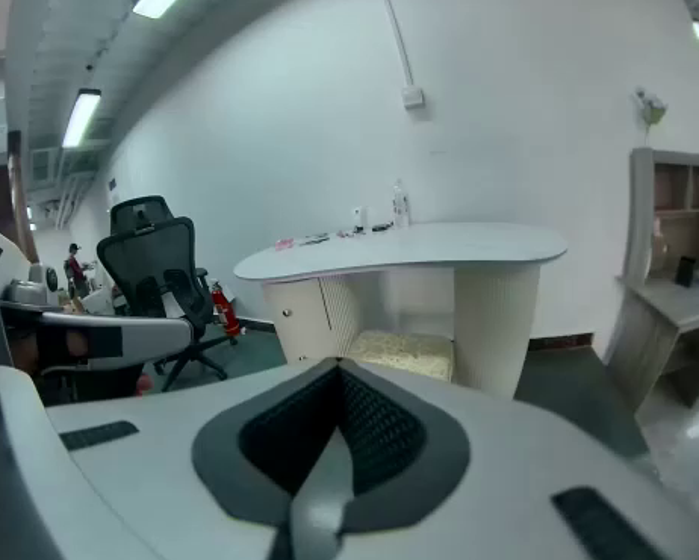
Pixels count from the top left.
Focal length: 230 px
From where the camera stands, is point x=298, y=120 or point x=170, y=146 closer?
point x=298, y=120
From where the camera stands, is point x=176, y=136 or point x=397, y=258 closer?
point x=397, y=258
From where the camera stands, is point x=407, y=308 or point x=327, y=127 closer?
point x=327, y=127
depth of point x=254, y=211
1.28 m
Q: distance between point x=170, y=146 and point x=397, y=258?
2.00 m
